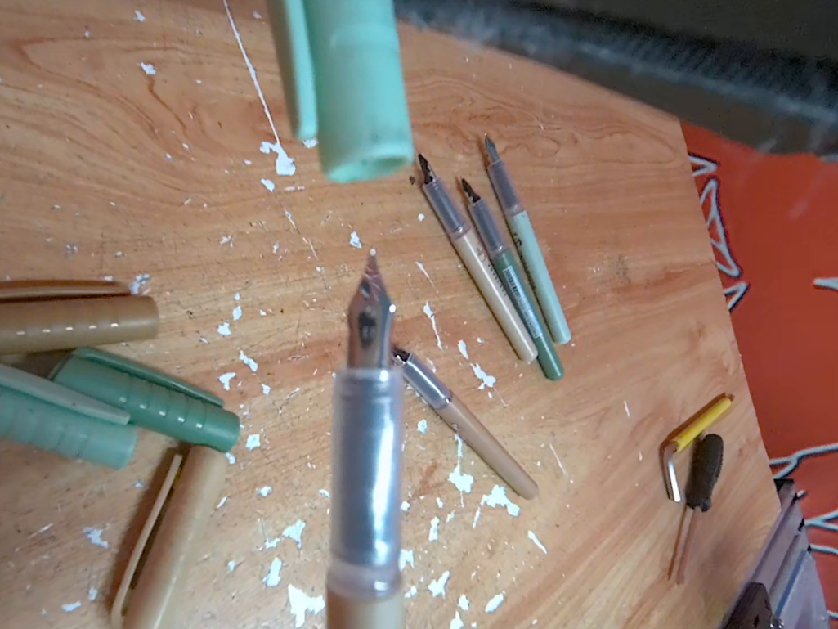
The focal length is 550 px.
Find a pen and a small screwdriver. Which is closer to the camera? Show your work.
Pen: at (487, 226), depth: about 30.9 cm
Small screwdriver: at (710, 447), depth: about 45.6 cm
Comparison: 30.9 < 45.6
Closer to the camera: pen
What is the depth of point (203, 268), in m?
0.199
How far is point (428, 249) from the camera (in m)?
0.283
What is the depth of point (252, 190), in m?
0.218
